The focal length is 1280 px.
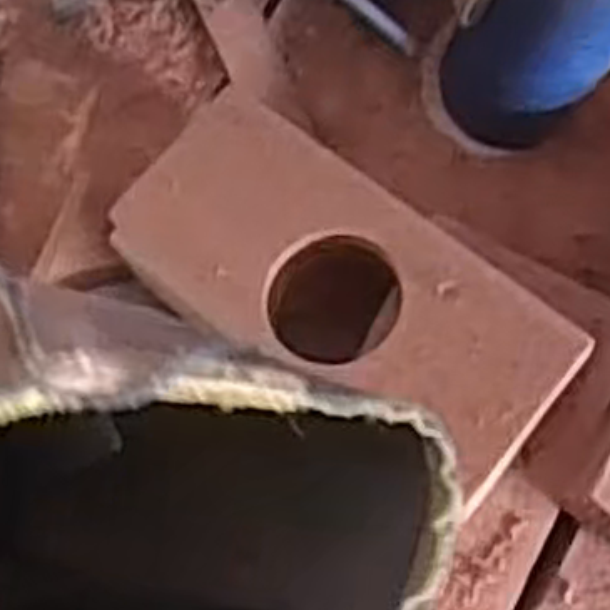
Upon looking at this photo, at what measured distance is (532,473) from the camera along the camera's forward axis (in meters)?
0.67

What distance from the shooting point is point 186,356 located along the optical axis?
383 mm

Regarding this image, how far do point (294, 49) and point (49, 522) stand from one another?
32.2cm

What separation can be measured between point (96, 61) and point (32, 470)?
0.906ft

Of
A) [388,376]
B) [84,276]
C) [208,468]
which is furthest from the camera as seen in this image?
[84,276]

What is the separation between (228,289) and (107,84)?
180mm

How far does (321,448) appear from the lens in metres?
0.52

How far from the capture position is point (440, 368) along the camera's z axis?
624 mm

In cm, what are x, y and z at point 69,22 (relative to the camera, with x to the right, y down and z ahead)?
(-13.5, -16.1, 75.0)

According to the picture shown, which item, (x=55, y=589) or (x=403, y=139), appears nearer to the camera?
(x=55, y=589)

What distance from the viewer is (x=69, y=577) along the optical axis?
58.3 centimetres

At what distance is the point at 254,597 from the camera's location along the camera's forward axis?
531 millimetres

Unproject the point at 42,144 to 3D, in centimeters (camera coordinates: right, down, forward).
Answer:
(-14.9, -9.0, 73.4)

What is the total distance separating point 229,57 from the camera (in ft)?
2.46

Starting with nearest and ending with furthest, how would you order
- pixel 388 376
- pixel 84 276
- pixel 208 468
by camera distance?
pixel 208 468 < pixel 388 376 < pixel 84 276

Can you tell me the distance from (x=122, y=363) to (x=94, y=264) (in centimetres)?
32.6

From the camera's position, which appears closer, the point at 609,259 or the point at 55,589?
the point at 55,589

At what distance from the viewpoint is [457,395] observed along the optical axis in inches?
24.32

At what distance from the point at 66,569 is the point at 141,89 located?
0.30 m

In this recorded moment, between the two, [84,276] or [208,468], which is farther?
[84,276]

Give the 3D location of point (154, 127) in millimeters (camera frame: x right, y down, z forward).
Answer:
(-86, -101, 743)

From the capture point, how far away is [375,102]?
756 mm

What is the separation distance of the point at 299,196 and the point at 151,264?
0.280 feet
